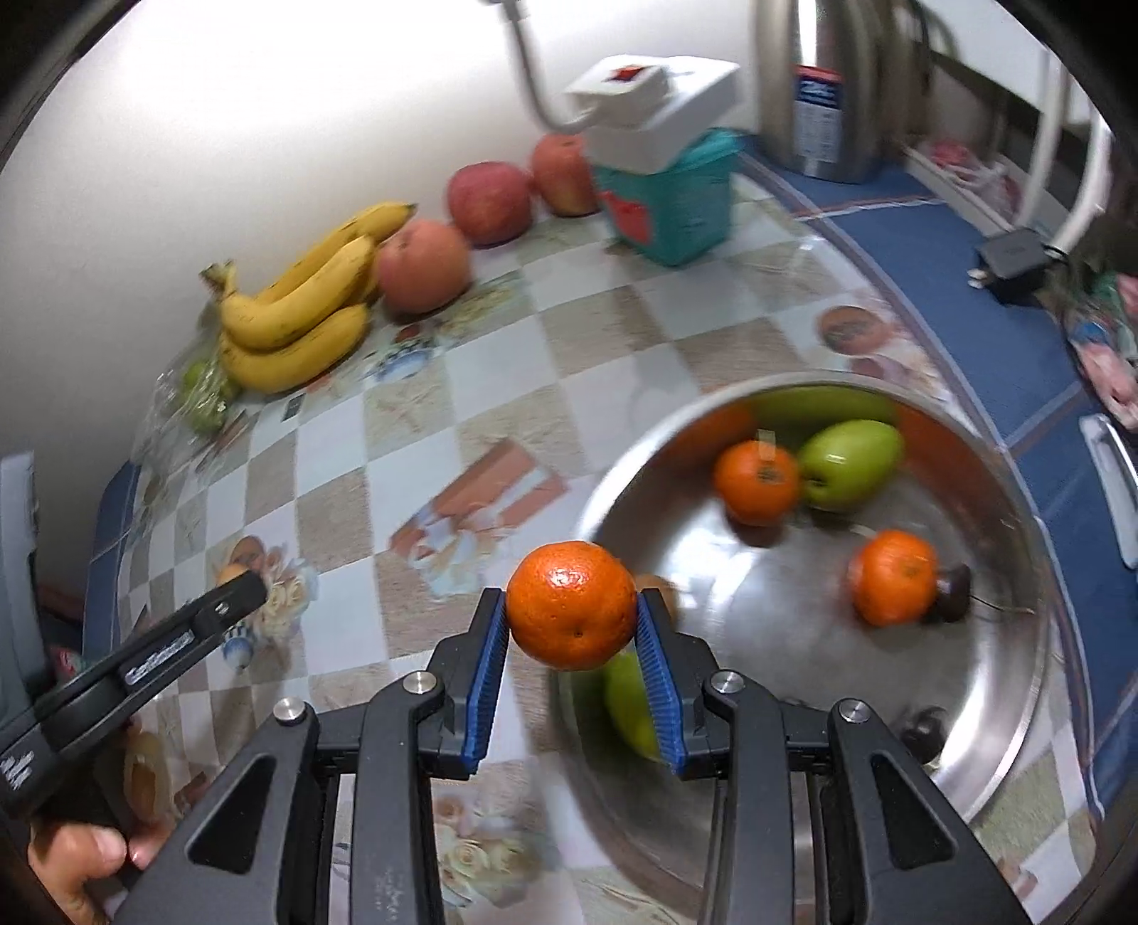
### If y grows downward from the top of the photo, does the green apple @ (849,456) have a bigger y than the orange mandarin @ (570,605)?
No.

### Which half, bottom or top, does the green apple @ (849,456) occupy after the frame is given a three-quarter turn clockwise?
Top.

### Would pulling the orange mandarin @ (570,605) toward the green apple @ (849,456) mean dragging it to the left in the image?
No.

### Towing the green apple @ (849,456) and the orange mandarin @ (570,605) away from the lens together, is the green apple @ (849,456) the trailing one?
No.

